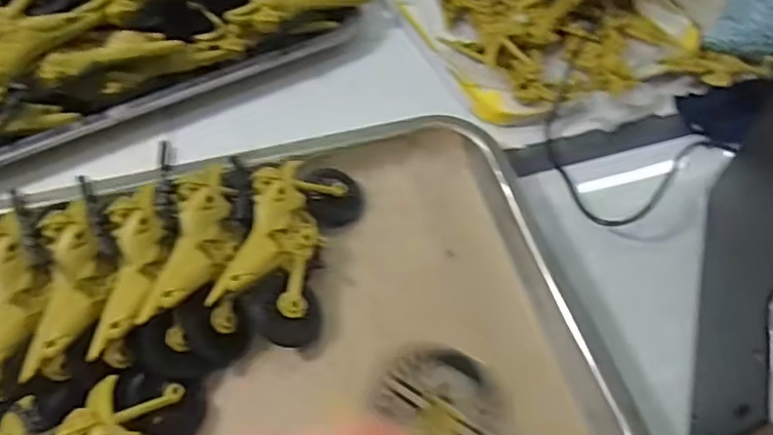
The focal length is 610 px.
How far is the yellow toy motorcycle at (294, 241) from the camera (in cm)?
34.7
